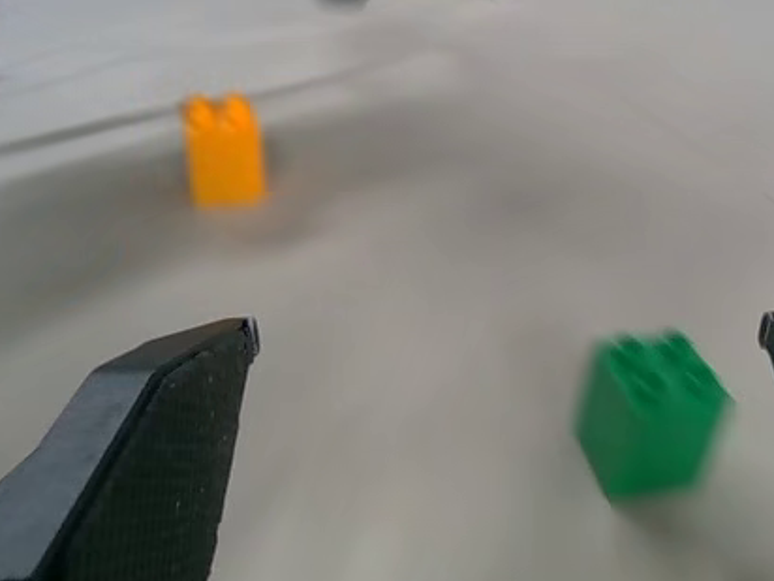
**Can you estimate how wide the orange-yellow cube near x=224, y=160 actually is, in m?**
I'd put it at 0.029 meters.

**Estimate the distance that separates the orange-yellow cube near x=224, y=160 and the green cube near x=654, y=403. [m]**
Around 0.207 meters, point to point.

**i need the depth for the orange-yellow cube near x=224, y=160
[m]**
About 0.308 meters from the camera.

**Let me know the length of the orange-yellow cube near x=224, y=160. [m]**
I'd put the orange-yellow cube near x=224, y=160 at 0.043 meters.

